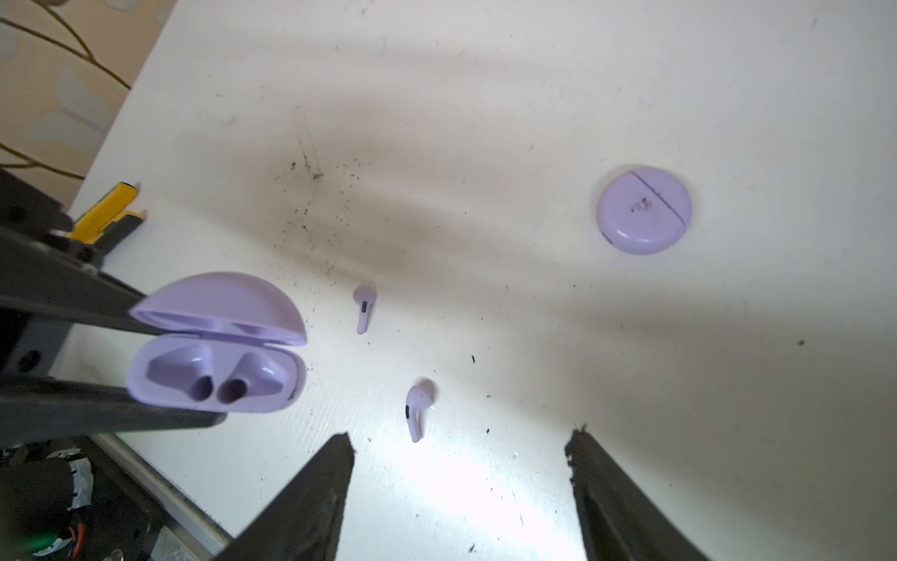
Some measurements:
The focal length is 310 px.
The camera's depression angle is 68 degrees.
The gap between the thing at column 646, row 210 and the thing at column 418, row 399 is 5.6 inches.
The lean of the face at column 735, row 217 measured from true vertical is 90 degrees.
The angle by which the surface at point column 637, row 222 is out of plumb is 81 degrees.
